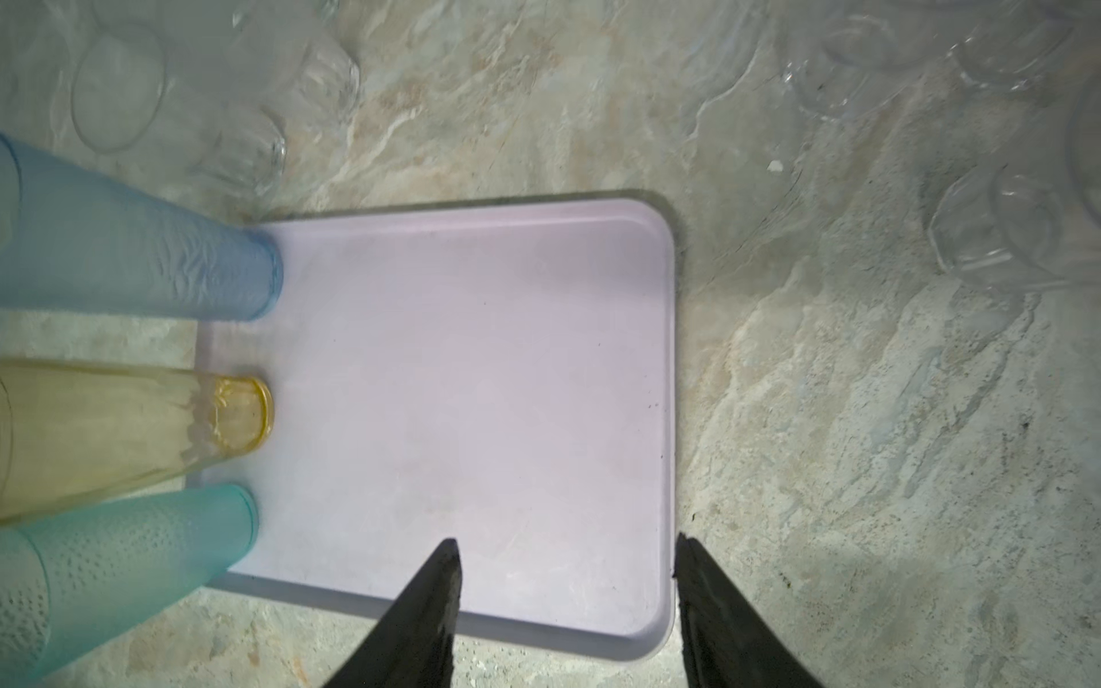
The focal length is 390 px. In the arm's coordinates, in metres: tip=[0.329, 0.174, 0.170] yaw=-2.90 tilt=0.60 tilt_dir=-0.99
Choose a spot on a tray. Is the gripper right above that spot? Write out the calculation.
Tray: pixel (460, 350)
Where the gripper would land: (615, 445)
Offset right in the image ≈ -0.109 m
Offset up in the image ≈ 0.060 m
Image right, in the arm's axes = (cos(yaw), sin(yaw)) = (cos(-2.90), sin(-2.90)) = (-0.971, -0.239)
Image up, in the arm's axes = (-sin(yaw), cos(yaw)) = (0.239, -0.971)
Move = offset right × image right + offset up × image up = -0.109 × (-0.971, -0.239) + 0.060 × (0.239, -0.971) = (0.120, -0.032) m
New position = tip + move = (0.329, 0.174) + (0.120, -0.032) = (0.449, 0.142) m
Distance to move = √(0.120² + (-0.032)²) = 0.124 m
Lined up (within 0.02 m)? 0.124 ≥ 0.02, so no
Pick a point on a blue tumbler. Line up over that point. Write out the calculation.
Blue tumbler: pixel (166, 256)
Where the gripper would land: (615, 445)
Offset right in the image ≈ -0.260 m
Offset up in the image ≈ 0.110 m
Image right, in the arm's axes = (cos(yaw), sin(yaw)) = (cos(-2.90), sin(-2.90)) = (-0.971, -0.239)
Image up, in the arm's axes = (-sin(yaw), cos(yaw)) = (0.239, -0.971)
Move = offset right × image right + offset up × image up = -0.260 × (-0.971, -0.239) + 0.110 × (0.239, -0.971) = (0.279, -0.045) m
New position = tip + move = (0.329, 0.174) + (0.279, -0.045) = (0.608, 0.129) m
Distance to move = √(0.279² + (-0.045)²) = 0.283 m
Lined up before moving (within 0.02 m)? 0.283 ≥ 0.02, so no
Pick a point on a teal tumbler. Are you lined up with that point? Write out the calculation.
Teal tumbler: pixel (147, 550)
Where the gripper would land: (615, 445)
Offset right in the image ≈ -0.279 m
Offset up in the image ≈ -0.055 m
Image right, in the arm's axes = (cos(yaw), sin(yaw)) = (cos(-2.90), sin(-2.90)) = (-0.971, -0.239)
Image up, in the arm's axes = (-sin(yaw), cos(yaw)) = (0.239, -0.971)
Move = offset right × image right + offset up × image up = -0.279 × (-0.971, -0.239) + (-0.055) × (0.239, -0.971) = (0.258, 0.120) m
New position = tip + move = (0.329, 0.174) + (0.258, 0.120) = (0.587, 0.294) m
Distance to move = √(0.258² + 0.120²) = 0.285 m
Lined up (within 0.02 m)? 0.285 ≥ 0.02, so no
